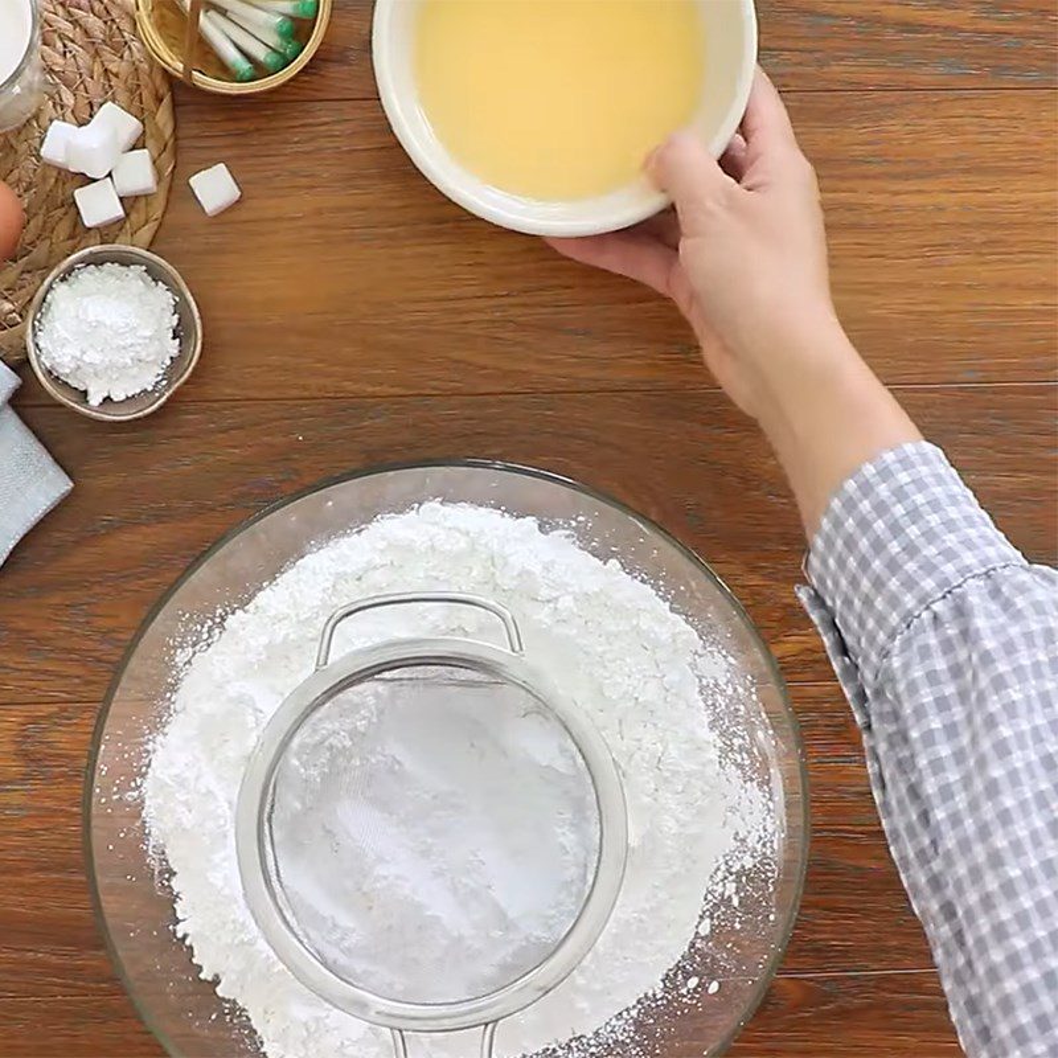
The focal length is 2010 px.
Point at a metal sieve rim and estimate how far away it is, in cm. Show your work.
Position in the image: (370, 669)
Edge pixels: (398, 598), (454, 1030)
Apparent size = √((454 - 398)² + (1030 - 598)²) = 436 px
Real size ≈ 17.2 cm
Depth = focal length · real size / apparent size = 2010 · 17.2 / 436 = 79.3 cm
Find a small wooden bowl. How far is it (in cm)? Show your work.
Position in the image: (172, 368)
Edge pixels: (95, 418), (148, 251)
Apparent size = √((148 - 95)² + (418 - 251)²) = 175 px
Real size ≈ 7.5 cm
Depth = focal length · real size / apparent size = 2010 · 7.5 / 175 = 86.1 cm
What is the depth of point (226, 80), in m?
0.874
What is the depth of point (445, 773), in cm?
80.2
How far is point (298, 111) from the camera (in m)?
0.883
